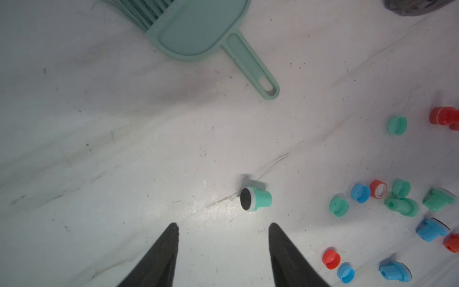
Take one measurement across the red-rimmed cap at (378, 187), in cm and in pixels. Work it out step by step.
Real size ≈ 2.7 cm
Edge pixels: (378, 180), (378, 198)
Size in pixels = 198 - 180 = 18 px
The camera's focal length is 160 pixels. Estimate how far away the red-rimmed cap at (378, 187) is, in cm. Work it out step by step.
Depth = focal length × real size / size in pixels = 160 × 2.7 / 18 = 24.0 cm
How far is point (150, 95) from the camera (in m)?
0.164
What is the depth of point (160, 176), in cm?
18.0
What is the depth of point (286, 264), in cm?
6.9
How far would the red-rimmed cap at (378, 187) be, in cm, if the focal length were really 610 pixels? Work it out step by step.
Depth = focal length × real size / size in pixels = 610 × 2.7 / 18 = 91.5 cm
